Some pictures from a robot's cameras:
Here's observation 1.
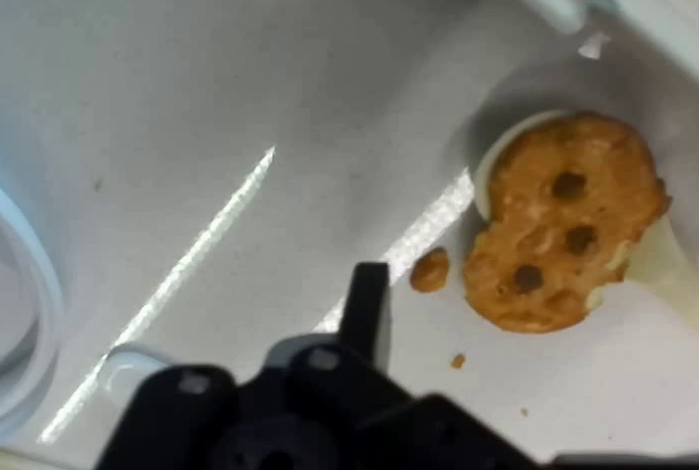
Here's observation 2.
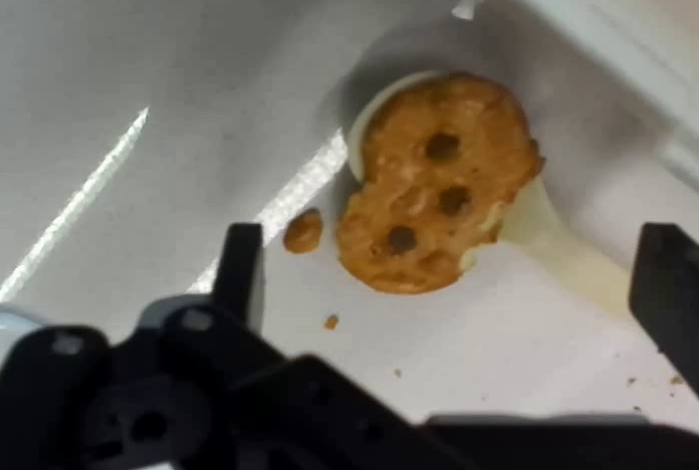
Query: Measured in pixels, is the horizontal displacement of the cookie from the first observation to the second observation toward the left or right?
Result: Left
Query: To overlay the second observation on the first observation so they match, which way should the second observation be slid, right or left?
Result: Right
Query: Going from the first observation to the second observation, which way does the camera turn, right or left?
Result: Right
